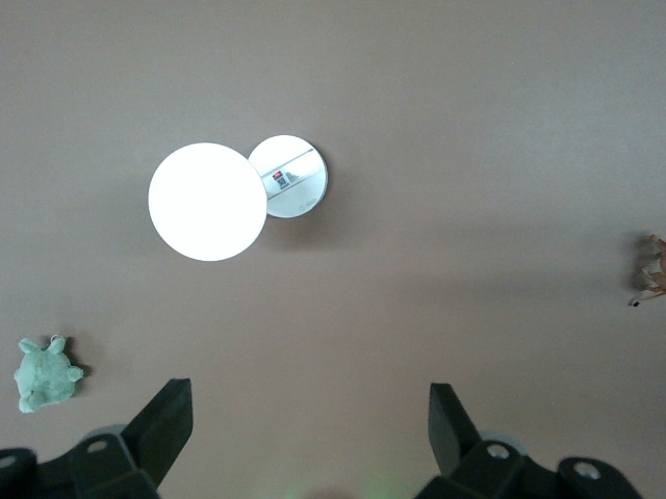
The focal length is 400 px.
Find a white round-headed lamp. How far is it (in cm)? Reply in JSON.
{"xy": [206, 192], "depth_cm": 39.9}
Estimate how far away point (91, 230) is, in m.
0.646
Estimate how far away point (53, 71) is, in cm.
60.4
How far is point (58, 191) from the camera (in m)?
0.637
